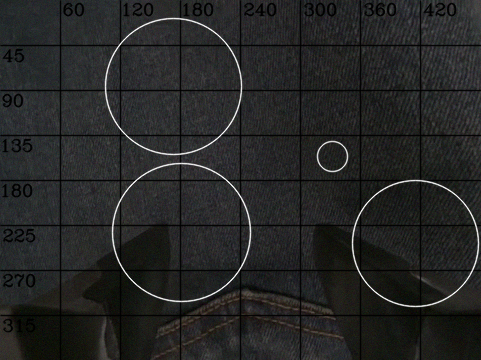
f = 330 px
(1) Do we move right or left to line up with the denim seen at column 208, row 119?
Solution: left
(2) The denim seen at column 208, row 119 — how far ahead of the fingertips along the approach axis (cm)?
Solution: 2.4 cm
